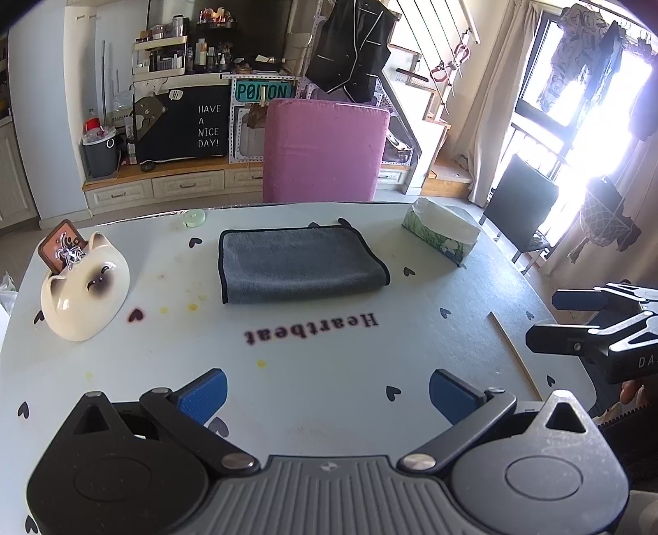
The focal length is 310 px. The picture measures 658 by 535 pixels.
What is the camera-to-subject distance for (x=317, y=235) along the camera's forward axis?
0.632 meters

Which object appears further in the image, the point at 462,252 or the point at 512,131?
the point at 512,131

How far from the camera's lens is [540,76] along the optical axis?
170.0 cm

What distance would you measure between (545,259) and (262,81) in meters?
2.524

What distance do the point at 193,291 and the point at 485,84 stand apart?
3.071 meters

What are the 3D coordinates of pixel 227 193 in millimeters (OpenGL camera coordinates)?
(-679, 718, -1918)

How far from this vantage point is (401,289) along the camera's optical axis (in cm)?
58.7

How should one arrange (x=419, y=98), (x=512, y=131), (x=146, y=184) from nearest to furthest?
1. (x=146, y=184)
2. (x=419, y=98)
3. (x=512, y=131)

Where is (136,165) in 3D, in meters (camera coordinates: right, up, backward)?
(-1.274, 0.893, -1.612)

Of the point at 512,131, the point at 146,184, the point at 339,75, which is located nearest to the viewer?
the point at 339,75

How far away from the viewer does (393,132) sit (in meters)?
1.963

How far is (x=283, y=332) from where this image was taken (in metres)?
0.474

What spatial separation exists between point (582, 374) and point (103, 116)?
2714 millimetres

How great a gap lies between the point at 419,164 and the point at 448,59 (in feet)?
3.037

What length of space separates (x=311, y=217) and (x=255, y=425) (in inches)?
18.71

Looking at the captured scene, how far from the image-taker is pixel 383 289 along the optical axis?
578mm

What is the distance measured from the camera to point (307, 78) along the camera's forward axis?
1459 millimetres

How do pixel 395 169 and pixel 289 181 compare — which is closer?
pixel 289 181

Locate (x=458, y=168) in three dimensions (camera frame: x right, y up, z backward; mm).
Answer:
(1304, 1309, -2657)

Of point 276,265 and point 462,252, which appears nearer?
point 276,265

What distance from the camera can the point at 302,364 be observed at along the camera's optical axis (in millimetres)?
444

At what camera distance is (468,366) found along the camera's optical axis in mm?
495

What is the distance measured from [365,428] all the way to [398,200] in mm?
2241
